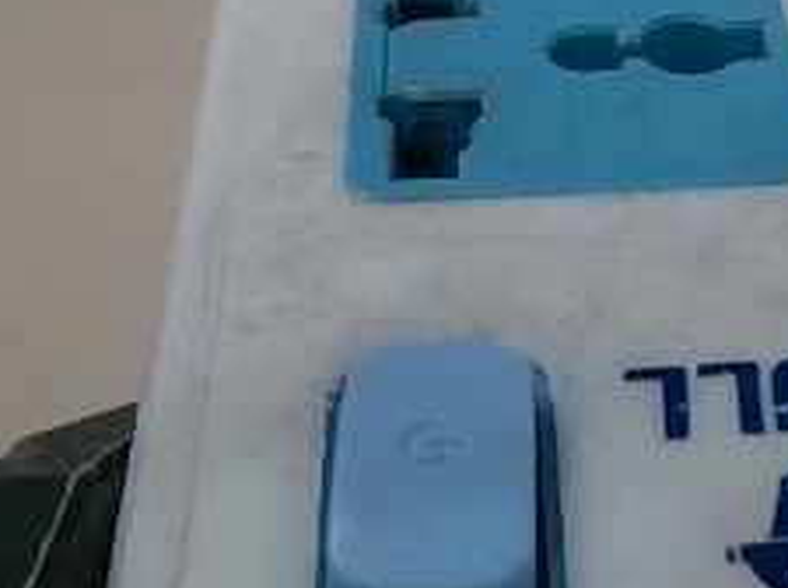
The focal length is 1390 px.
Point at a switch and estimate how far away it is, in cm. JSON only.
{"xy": [436, 432], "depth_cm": 7.1}
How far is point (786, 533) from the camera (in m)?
0.069
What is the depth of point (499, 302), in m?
0.081
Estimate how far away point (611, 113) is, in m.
0.094
